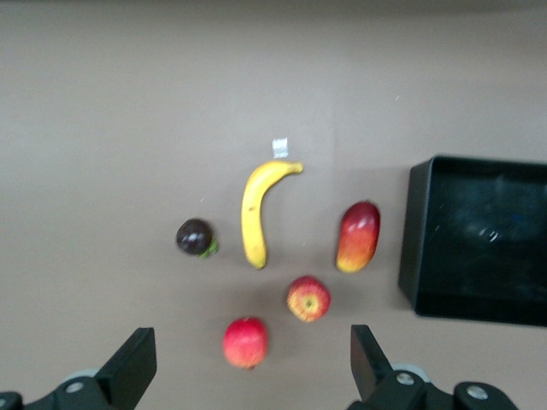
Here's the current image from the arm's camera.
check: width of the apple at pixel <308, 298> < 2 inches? No
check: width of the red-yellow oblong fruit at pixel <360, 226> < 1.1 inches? No
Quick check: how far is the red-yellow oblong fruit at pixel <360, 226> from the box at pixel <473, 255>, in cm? 22.5 centimetres
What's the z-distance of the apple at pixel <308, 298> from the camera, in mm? 530 millimetres
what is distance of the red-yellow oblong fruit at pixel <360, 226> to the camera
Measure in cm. 52.5 centimetres
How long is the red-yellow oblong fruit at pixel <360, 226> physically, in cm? 11.6 centimetres
